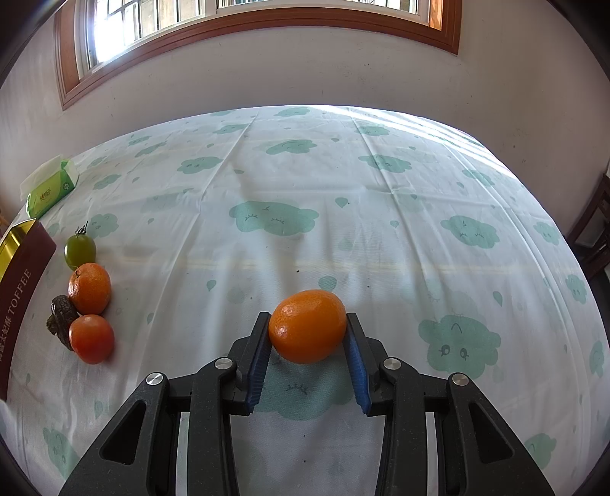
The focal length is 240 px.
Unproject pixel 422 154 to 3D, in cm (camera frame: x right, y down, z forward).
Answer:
(16.7, -14.9, 28.4)

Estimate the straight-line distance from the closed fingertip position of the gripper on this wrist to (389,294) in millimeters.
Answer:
55

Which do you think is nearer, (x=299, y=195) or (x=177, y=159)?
(x=299, y=195)

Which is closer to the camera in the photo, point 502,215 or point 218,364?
point 218,364

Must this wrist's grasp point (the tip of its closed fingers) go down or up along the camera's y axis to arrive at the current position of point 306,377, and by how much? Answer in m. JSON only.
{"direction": "down", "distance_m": 0.024}

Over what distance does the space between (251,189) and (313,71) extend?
0.566 m

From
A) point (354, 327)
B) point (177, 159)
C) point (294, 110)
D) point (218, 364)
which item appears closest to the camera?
point (218, 364)

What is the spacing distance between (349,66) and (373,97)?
0.122 m

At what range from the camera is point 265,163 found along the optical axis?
0.248 m

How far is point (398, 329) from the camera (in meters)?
0.125

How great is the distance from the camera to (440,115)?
57.2 centimetres

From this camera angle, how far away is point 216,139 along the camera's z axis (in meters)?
0.310

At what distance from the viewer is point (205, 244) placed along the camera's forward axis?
0.168 m

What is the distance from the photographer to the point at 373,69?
0.500m

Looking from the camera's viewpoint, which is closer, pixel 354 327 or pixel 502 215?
pixel 354 327

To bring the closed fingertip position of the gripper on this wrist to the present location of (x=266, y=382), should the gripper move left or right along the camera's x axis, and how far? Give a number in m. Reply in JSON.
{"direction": "left", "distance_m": 0.021}

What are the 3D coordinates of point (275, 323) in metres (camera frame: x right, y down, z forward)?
(-0.013, 0.029, 0.102)

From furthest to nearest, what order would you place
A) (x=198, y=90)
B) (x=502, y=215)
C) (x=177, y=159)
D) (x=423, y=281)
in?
1. (x=198, y=90)
2. (x=177, y=159)
3. (x=502, y=215)
4. (x=423, y=281)

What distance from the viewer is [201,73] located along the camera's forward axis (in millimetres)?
501

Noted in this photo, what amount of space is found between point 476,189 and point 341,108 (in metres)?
0.319

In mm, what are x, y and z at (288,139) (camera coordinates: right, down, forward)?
(-23, -164, 295)

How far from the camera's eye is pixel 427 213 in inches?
7.64

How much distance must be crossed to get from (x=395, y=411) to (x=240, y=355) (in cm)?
6.0

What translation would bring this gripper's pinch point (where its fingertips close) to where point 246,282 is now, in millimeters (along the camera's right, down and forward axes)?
(-39, -21, 17)

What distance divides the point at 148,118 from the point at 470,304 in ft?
3.179

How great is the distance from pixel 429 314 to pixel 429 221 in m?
0.094

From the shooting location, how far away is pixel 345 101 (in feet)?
1.913
